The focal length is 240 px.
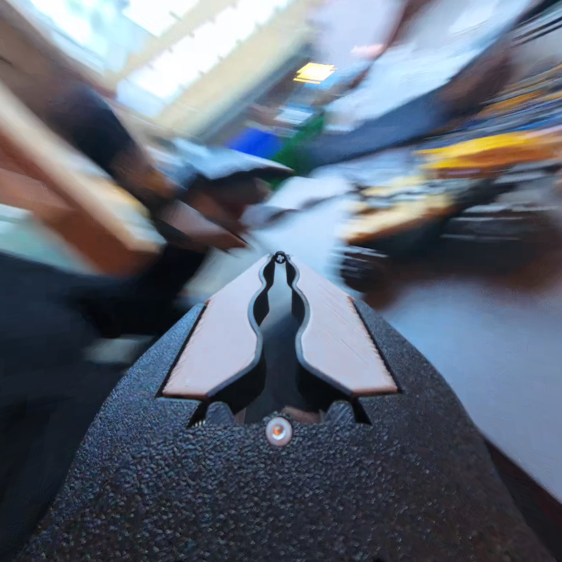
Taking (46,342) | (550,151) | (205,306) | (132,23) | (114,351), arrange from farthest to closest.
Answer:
(132,23) → (114,351) → (46,342) → (550,151) → (205,306)

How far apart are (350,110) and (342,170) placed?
148mm

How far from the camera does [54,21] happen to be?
3.625m

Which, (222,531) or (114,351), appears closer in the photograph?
(222,531)

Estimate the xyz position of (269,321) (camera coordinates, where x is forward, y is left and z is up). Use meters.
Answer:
(0.367, 0.018, -0.064)

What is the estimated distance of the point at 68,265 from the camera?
1552 millimetres

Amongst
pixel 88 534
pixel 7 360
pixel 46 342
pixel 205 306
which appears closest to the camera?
pixel 88 534

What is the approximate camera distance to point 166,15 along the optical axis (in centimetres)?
402.3

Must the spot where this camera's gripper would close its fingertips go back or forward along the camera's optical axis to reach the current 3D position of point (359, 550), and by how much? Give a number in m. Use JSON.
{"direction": "back", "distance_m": 0.116}

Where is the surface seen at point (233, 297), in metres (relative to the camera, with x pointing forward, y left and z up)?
(0.099, 0.020, -0.007)

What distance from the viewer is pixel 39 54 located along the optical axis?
3.121m

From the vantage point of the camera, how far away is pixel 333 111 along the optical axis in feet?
1.664

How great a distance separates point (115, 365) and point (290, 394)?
0.194 m

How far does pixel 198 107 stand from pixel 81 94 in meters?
6.089

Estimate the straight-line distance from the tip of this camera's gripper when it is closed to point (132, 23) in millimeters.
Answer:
6267

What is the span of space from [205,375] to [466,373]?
0.118 m

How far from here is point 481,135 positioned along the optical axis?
25.4cm

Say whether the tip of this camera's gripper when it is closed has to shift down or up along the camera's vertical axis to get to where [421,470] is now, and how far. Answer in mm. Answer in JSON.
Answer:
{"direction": "down", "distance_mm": 51}

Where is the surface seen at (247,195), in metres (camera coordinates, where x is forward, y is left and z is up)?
(0.257, 0.037, 0.094)

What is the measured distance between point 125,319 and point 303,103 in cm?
380.2

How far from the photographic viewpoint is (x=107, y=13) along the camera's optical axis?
12.559 ft

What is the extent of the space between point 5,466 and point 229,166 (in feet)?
0.894

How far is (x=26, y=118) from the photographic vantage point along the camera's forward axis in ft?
2.693

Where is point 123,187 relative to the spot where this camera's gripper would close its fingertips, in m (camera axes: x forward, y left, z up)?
(0.080, 0.155, 0.078)

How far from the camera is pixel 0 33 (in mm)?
2740

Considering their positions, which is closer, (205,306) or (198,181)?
(205,306)

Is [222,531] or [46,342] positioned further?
[46,342]
